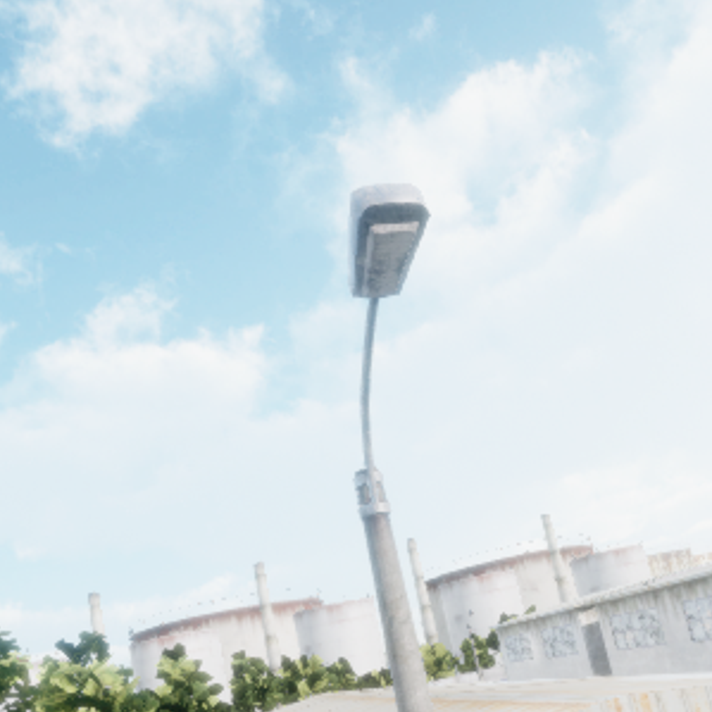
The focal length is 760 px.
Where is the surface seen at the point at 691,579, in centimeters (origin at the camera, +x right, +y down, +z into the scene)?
(1668, 1115, 3523)

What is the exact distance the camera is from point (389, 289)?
5712 mm

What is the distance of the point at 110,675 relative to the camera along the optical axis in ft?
76.3

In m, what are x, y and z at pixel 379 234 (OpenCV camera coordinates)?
(0.18, -0.73, 5.25)

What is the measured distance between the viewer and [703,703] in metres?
12.7

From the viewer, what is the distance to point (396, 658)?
6.16 metres

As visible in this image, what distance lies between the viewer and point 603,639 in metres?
44.0

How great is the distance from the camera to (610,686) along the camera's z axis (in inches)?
649

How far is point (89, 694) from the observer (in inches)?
888

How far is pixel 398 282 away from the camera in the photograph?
573 cm

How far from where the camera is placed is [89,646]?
23.4m

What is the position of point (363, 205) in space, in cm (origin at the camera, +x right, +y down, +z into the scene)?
(7, -90, 520)
